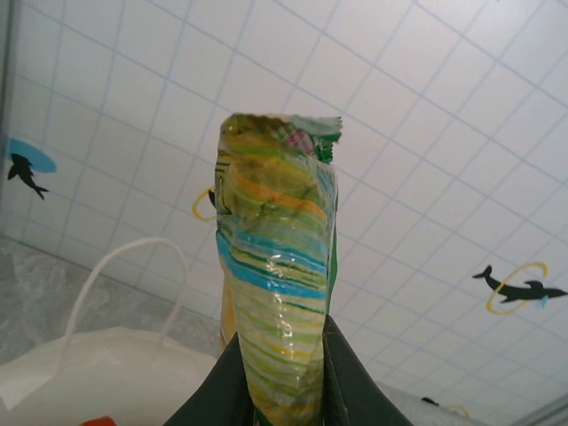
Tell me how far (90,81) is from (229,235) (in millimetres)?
493

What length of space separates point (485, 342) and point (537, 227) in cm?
27.4

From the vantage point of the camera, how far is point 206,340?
61.8 cm

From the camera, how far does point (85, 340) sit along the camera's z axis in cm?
28.3

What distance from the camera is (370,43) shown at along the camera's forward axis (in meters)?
0.42

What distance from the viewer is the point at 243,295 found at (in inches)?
2.56

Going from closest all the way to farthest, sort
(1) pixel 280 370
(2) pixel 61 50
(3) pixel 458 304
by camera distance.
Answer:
(1) pixel 280 370 < (2) pixel 61 50 < (3) pixel 458 304

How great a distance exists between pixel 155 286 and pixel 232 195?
63.4 cm

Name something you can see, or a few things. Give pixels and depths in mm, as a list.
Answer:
- green striped packet [278, 266]: 65 mm
- loop handle [134, 256]: 612 mm

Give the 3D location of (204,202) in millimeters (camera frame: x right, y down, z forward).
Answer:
(-123, -19, 547)

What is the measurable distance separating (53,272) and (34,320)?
3.73 inches

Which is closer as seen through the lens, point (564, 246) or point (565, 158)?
point (565, 158)

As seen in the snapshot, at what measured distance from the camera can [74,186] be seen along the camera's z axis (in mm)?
542

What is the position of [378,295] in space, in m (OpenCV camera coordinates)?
(0.175, 0.147, 0.635)

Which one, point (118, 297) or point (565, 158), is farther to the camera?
point (118, 297)

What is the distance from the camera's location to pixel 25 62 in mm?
447

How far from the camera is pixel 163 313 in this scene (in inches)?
24.27

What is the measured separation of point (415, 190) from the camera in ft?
1.71
